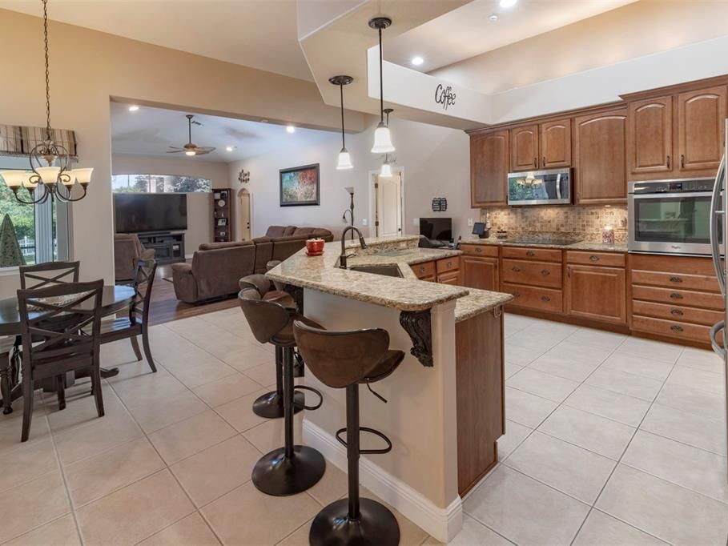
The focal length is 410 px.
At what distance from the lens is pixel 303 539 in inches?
66.5

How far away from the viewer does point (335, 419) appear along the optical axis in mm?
2197

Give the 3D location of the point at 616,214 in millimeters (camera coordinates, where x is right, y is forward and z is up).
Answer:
(2928, 4800, 672)

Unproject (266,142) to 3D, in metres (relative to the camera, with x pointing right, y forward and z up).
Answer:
(-2.35, 9.82, 3.14)

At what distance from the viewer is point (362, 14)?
2344 mm

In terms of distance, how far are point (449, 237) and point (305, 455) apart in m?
4.63

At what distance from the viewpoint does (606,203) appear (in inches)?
178

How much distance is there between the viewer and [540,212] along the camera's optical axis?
543 centimetres

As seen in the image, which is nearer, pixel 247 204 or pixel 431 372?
pixel 431 372

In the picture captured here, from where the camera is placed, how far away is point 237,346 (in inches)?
166

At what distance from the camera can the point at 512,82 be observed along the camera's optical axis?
5.55 meters

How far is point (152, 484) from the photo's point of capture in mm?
2054

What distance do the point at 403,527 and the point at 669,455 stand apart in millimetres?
1545

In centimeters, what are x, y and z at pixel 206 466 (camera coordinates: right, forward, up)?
(-85, 220, -104)

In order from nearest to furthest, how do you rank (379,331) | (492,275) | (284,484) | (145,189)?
(379,331)
(284,484)
(492,275)
(145,189)

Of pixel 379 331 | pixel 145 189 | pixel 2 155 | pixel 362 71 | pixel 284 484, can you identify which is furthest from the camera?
pixel 145 189

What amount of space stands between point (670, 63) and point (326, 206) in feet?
20.9

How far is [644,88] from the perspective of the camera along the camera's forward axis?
166 inches

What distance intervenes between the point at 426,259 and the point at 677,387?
222 cm

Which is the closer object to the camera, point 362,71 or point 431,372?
point 431,372

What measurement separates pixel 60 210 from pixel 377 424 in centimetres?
440

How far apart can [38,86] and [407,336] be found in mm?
4660

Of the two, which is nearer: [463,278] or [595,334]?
[595,334]
